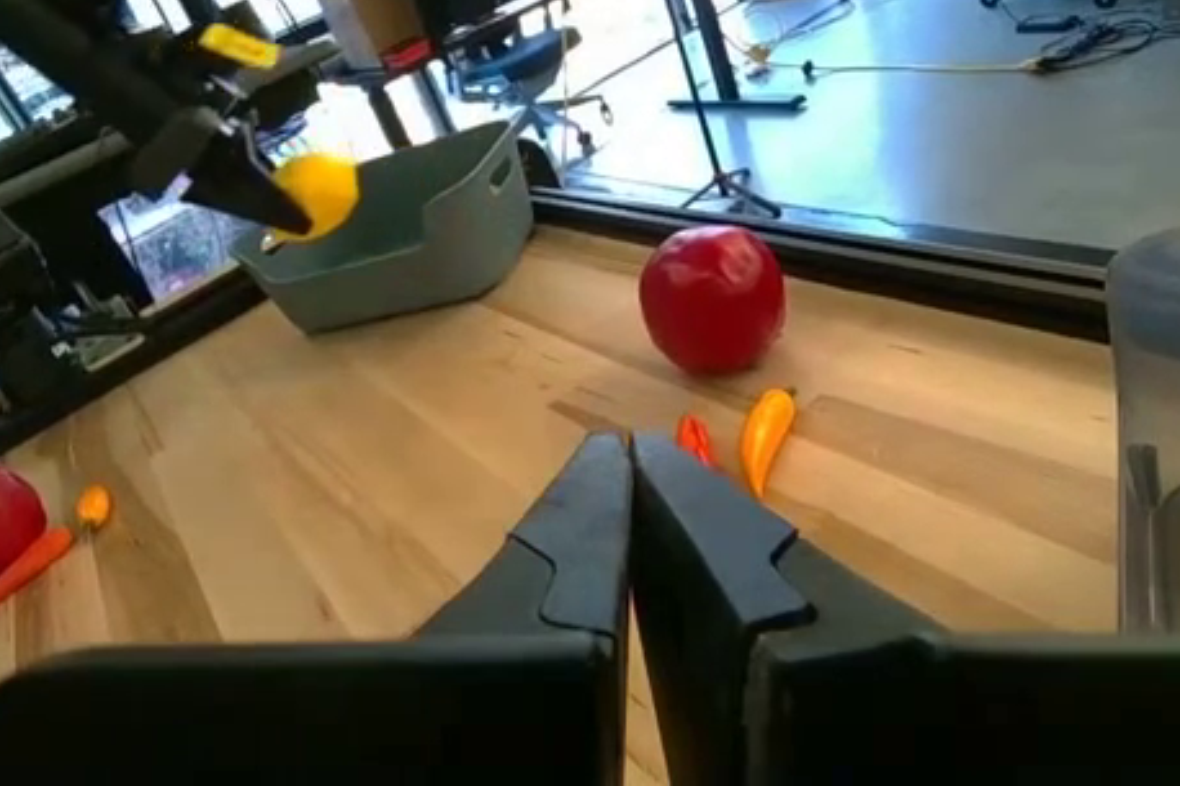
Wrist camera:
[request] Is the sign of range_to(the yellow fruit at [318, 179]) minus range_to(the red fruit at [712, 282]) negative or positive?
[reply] Positive
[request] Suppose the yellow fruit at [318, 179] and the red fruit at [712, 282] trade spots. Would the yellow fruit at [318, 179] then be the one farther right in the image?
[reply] Yes
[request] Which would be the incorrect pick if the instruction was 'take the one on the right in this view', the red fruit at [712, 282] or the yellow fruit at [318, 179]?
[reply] The yellow fruit
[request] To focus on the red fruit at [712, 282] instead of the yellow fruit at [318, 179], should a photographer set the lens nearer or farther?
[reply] Nearer
